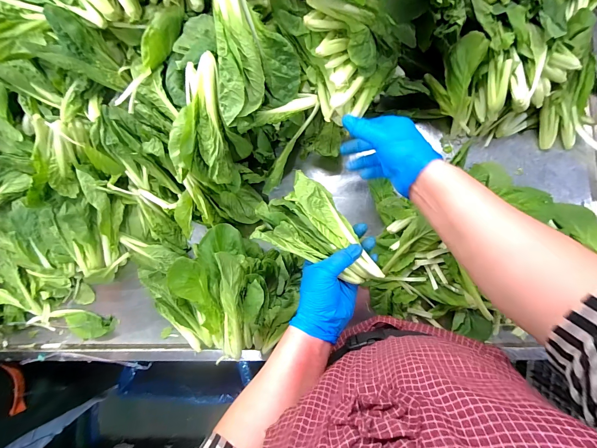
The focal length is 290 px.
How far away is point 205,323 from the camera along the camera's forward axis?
462mm

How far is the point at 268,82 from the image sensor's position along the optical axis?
1.280 ft

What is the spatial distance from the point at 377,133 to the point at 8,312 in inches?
31.30

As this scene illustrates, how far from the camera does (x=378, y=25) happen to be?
0.367 m

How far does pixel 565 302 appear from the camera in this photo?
0.799ft

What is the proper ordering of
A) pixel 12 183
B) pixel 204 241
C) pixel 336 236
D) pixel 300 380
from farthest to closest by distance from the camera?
pixel 12 183, pixel 204 241, pixel 336 236, pixel 300 380

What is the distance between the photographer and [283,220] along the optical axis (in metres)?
0.369

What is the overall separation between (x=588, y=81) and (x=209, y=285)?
657 mm

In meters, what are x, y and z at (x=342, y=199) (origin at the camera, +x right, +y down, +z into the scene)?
(0.079, -0.045, 0.518)

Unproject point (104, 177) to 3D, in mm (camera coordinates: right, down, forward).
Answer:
(-358, -86, 526)

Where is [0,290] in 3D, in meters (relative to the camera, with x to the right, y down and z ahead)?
(-0.611, 0.136, 0.587)

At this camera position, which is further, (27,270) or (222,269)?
(27,270)

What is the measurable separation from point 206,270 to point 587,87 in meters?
0.646

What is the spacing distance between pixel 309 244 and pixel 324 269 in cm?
4.1

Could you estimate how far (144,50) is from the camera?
384 mm

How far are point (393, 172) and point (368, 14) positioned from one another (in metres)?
0.197

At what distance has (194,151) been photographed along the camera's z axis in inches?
15.63

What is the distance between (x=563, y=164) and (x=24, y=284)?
1016 millimetres

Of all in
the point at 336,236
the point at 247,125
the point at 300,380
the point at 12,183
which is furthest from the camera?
the point at 12,183

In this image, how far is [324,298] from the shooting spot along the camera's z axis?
1.157ft

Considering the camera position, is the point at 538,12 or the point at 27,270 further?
the point at 27,270

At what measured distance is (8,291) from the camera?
585mm
